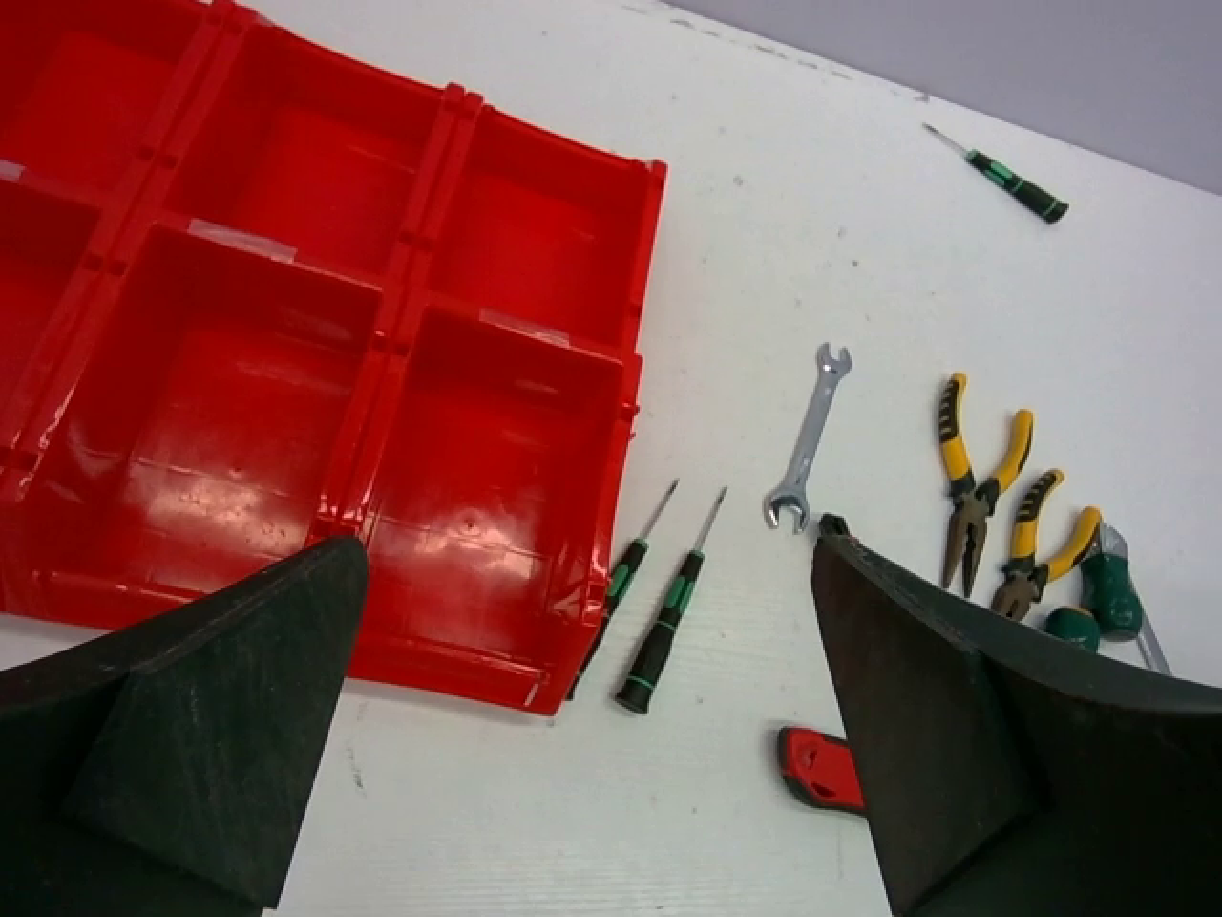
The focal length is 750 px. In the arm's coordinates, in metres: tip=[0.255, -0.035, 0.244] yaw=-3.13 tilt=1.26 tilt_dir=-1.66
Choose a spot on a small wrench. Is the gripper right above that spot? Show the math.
Small wrench: at (808, 434)
Spot straight below the gripper: (459, 662)
Error right in the image ~ 0.222 m
Error up in the image ~ 0.157 m
Image right, in the arm's axes = (cos(yaw), sin(yaw)) = (cos(-3.13), sin(-3.13)) = (-1.000, -0.012)
Image up, in the arm's axes = (-sin(yaw), cos(yaw)) = (0.012, -1.000)
Move = error right * image right + error up * image up = 0.222 * (-1.000, -0.012) + 0.157 * (0.012, -1.000) = (-0.220, -0.160) m
Goal = tip + move = (0.255, -0.035) + (-0.220, -0.160) = (0.035, -0.195) m
Distance to move = sqrt((-0.220)**2 + (-0.160)**2) = 0.272 m
Lined up (within 0.02 m)? 0.272 >= 0.02, so no
